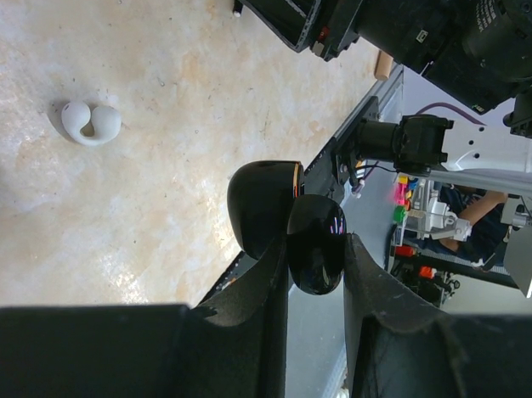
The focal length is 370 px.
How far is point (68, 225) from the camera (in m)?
0.196
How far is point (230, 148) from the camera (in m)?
0.314
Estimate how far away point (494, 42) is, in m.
0.183
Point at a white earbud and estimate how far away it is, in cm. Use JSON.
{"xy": [76, 117], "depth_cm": 18.0}
